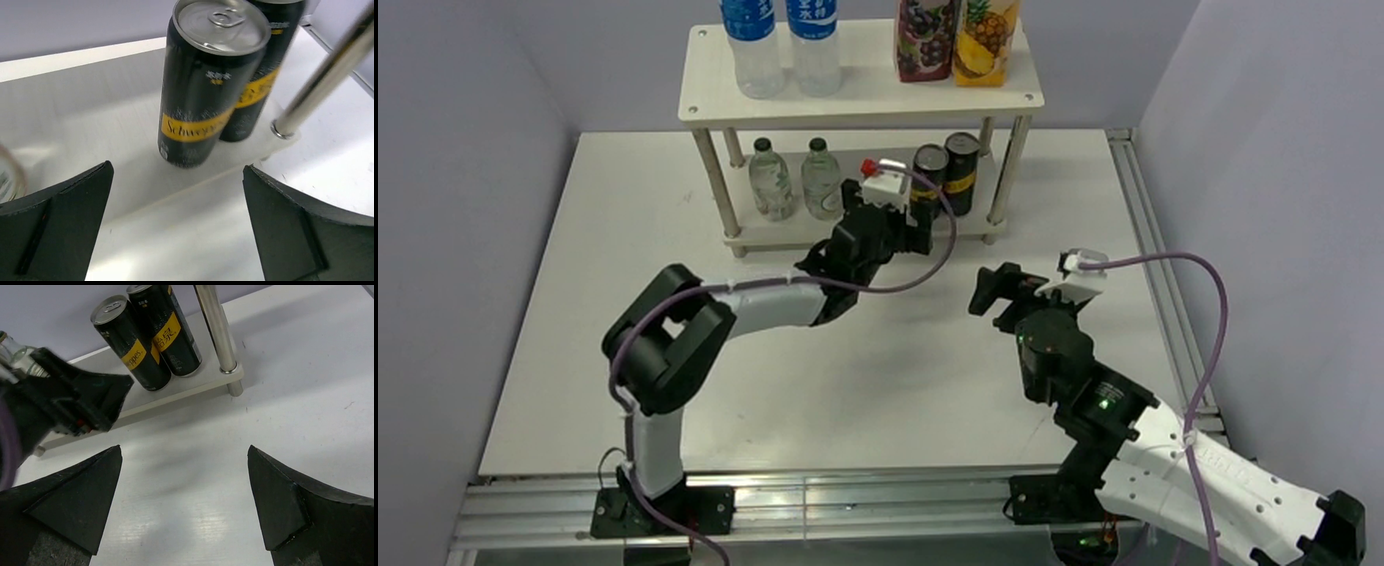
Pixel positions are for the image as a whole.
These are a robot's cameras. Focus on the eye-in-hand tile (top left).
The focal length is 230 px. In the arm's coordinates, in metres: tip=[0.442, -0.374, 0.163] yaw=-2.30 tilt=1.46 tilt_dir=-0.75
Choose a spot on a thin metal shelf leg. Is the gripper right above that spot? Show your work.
Thin metal shelf leg: pixel (327, 70)
Going straight down, the gripper lands at: (162, 222)
Error right in the image ≈ 0.124 m
Error up in the image ≈ 0.092 m
Image right, in the arm's axes = (cos(yaw), sin(yaw)) = (cos(-2.30), sin(-2.30)) = (-0.666, -0.746)
Image up, in the arm's axes = (-sin(yaw), cos(yaw)) = (0.746, -0.666)
Move = error right × image right + error up × image up = 0.124 × (-0.666, -0.746) + 0.092 × (0.746, -0.666) = (-0.014, -0.154) m
Target = tip + move = (0.442, -0.374) + (-0.014, -0.154) = (0.428, -0.528) m
Distance to move = √((-0.014)² + (-0.154)²) = 0.155 m
Lined up (within 0.02 m)? 0.155 ≥ 0.02, so no
